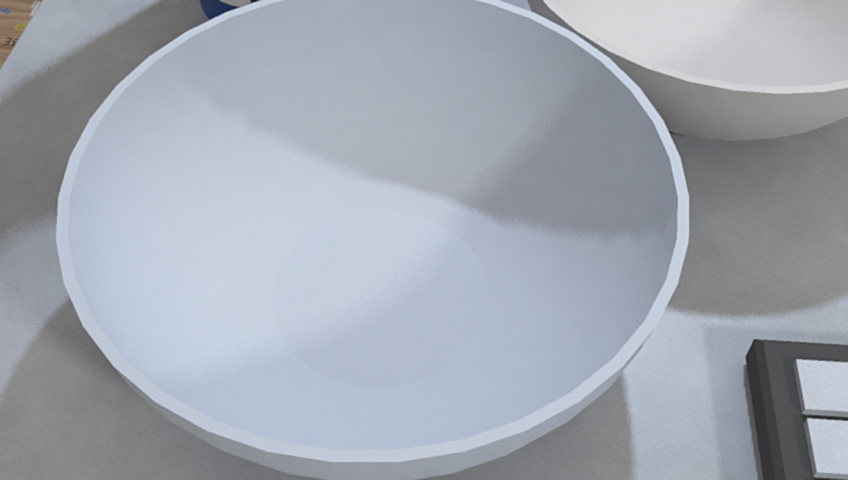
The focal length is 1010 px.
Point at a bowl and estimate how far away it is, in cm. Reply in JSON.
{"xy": [373, 232], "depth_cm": 33.5}
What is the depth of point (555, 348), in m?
0.30
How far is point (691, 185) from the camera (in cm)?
35.4
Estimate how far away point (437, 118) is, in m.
0.35
